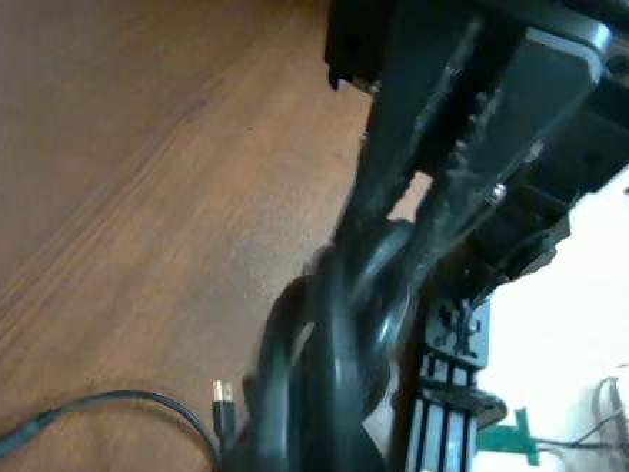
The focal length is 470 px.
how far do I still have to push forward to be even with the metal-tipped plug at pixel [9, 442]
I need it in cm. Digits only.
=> 16.0
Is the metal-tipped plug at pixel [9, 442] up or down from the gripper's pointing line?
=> down
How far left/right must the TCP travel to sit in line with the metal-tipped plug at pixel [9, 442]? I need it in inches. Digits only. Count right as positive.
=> -8.4
